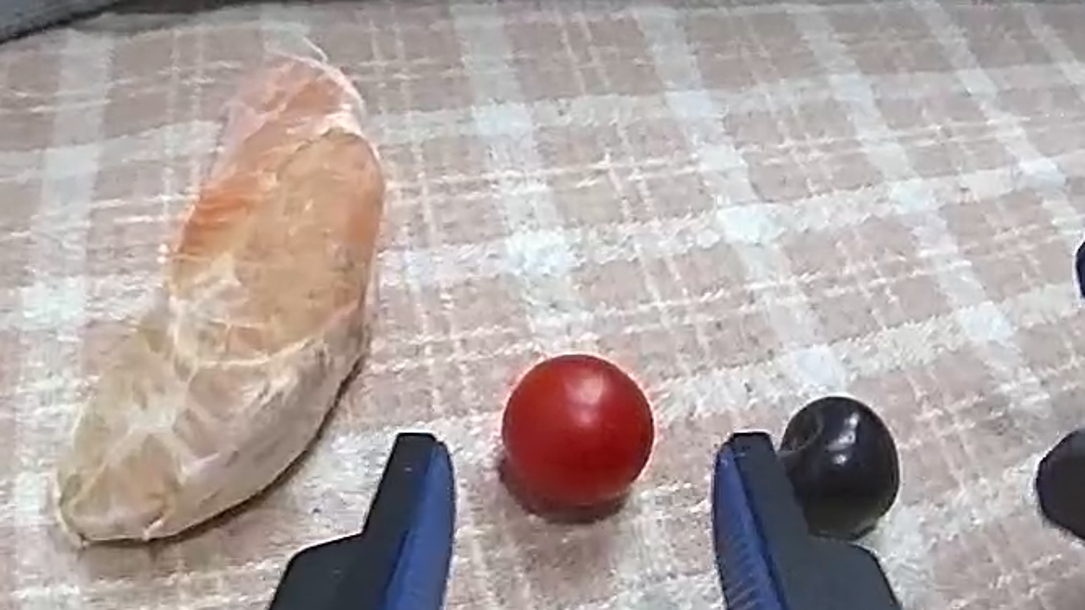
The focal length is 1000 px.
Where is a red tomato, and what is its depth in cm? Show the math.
Pixel: (581, 427)
Edges: (577, 355), (577, 509)
Apparent size = 509 - 355 = 154 px
Physical size ~ 2.5 cm
Depth = focal length * physical size / apparent size = 1000 * 2.5 / 154 = 16.2 cm
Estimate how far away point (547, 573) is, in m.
0.16
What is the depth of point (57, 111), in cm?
19.8
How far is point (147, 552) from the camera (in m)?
0.14
